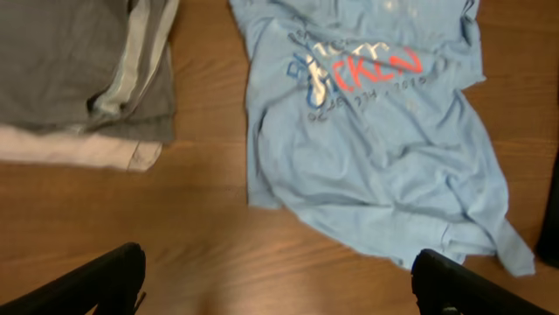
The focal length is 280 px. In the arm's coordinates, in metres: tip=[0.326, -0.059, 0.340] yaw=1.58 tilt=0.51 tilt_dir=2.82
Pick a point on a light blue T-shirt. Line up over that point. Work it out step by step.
Light blue T-shirt: at (371, 156)
Where the gripper would land: (239, 184)
Gap right in the image ≈ 0.218 m
Gap up in the image ≈ 0.048 m
Image right, in the arm's axes = (cos(yaw), sin(yaw)) = (cos(1.58), sin(1.58)) = (-0.009, 1.000)
Image up, in the arm's axes = (-sin(yaw), cos(yaw)) = (-1.000, -0.009)
Move = gap right × image right + gap up × image up = 0.218 × (-0.009, 1.000) + 0.048 × (-1.000, -0.009) = (-0.050, 0.218) m
New position = tip + move = (0.326, -0.059) + (-0.050, 0.218) = (0.276, 0.159) m
Distance to move = √((-0.050)² + 0.218²) = 0.224 m
Already lined up (within 0.02 m)? 0.224 ≥ 0.02, so no
